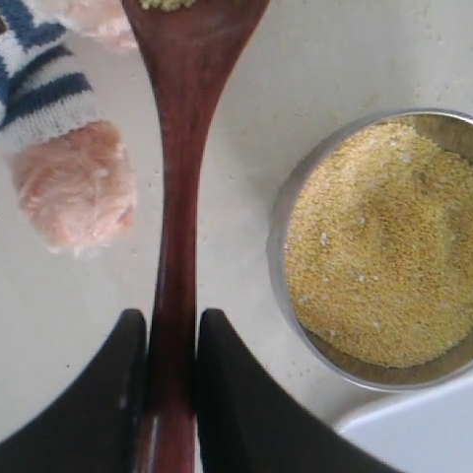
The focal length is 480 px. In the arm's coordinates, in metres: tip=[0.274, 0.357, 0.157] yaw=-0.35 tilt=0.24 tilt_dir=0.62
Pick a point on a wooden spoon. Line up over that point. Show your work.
Wooden spoon: pixel (190, 46)
Going straight down, the gripper lands at: (171, 344)
Gap right in the image ≈ 0.003 m
Gap up in the image ≈ 0.071 m
Image right, in the arm's axes = (cos(yaw), sin(yaw)) = (cos(-0.35), sin(-0.35)) = (0.939, -0.343)
Image up, in the arm's axes = (-sin(yaw), cos(yaw)) = (0.343, 0.939)
Move = gap right × image right + gap up × image up = 0.003 × (0.939, -0.343) + 0.071 × (0.343, 0.939) = (0.027, 0.066) m
Target = tip + move = (0.274, 0.357) + (0.027, 0.066) = (0.301, 0.423) m
Length of the move = √(0.027² + 0.066²) = 0.071 m
Lined up to begin with (within 0.02 m)? 0.071 ≥ 0.02, so no
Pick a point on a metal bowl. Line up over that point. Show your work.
Metal bowl: pixel (459, 133)
Going straight down, the gripper lands at: (171, 344)
Gap right in the image ≈ 0.157 m
Gap up in the image ≈ 0.055 m
Image right, in the arm's axes = (cos(yaw), sin(yaw)) = (cos(-0.35), sin(-0.35)) = (0.939, -0.343)
Image up, in the arm's axes = (-sin(yaw), cos(yaw)) = (0.343, 0.939)
Move = gap right × image right + gap up × image up = 0.157 × (0.939, -0.343) + 0.055 × (0.343, 0.939) = (0.166, -0.002) m
Target = tip + move = (0.274, 0.357) + (0.166, -0.002) = (0.440, 0.355) m
Length of the move = √(0.166² + (-0.002)²) = 0.166 m
Lined up to begin with (within 0.02 m)? 0.166 ≥ 0.02, so no
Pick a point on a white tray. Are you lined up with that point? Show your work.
White tray: pixel (434, 431)
Going straight down, the gripper lands at: (171, 344)
Gap right in the image ≈ 0.205 m
Gap up in the image ≈ -0.140 m
Image right, in the arm's axes = (cos(yaw), sin(yaw)) = (cos(-0.35), sin(-0.35)) = (0.939, -0.343)
Image up, in the arm's axes = (-sin(yaw), cos(yaw)) = (0.343, 0.939)
Move = gap right × image right + gap up × image up = 0.205 × (0.939, -0.343) + (-0.140) × (0.343, 0.939) = (0.144, -0.202) m
Target = tip + move = (0.274, 0.357) + (0.144, -0.202) = (0.418, 0.155) m
Length of the move = √(0.144² + (-0.202)²) = 0.248 m
Lined up (within 0.02 m)? 0.248 ≥ 0.02, so no
